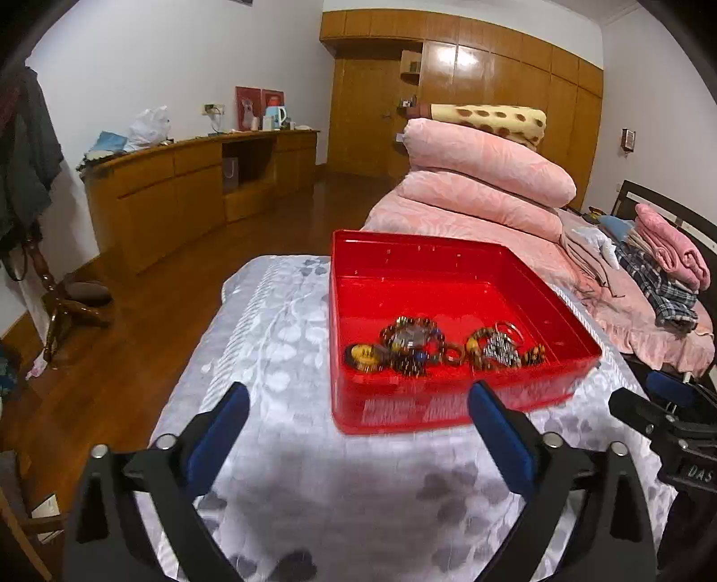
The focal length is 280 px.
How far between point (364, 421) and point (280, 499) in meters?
0.079

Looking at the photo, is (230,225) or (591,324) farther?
(230,225)

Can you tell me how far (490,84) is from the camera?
6.771 ft

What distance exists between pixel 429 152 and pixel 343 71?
3393mm

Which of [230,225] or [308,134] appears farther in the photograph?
[308,134]

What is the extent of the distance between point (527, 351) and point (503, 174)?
2.420 ft

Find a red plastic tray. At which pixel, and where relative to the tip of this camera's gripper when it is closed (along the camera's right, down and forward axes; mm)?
(448, 251), offset (122, -107, 224)

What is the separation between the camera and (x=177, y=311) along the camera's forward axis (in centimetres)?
97.8

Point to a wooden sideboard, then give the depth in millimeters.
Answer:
(188, 188), 1219 millimeters

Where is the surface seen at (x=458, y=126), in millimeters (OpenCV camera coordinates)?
(334, -600, 743)

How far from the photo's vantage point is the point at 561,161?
7.398 feet

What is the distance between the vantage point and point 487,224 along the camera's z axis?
825 mm

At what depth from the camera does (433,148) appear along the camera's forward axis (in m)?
0.776

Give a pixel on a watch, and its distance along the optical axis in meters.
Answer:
[412,343], 0.245 meters

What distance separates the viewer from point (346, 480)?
0.156m

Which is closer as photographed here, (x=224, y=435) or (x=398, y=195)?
(x=224, y=435)

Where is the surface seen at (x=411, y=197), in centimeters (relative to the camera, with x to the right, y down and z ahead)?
(18.2, -37.4, 89.8)

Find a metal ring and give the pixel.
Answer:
(516,330)

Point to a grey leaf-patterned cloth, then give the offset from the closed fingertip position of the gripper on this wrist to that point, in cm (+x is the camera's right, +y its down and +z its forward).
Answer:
[278,340], offset (-7.7, 0.0, 12.6)

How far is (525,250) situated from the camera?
0.732m

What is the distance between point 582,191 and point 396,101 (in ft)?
8.593

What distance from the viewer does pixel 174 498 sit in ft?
0.137
